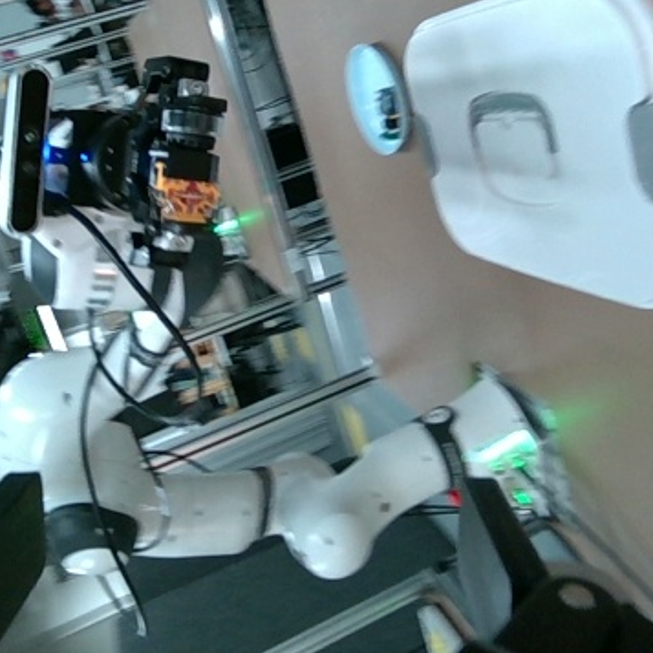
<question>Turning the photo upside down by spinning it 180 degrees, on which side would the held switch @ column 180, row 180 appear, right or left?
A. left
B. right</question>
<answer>B. right</answer>
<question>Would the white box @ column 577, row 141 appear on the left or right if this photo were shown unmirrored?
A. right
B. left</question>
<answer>A. right</answer>
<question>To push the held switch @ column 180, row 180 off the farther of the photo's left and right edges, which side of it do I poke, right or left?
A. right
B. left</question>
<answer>B. left</answer>
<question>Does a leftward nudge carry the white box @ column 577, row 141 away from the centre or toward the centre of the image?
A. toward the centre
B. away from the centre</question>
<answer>A. toward the centre</answer>
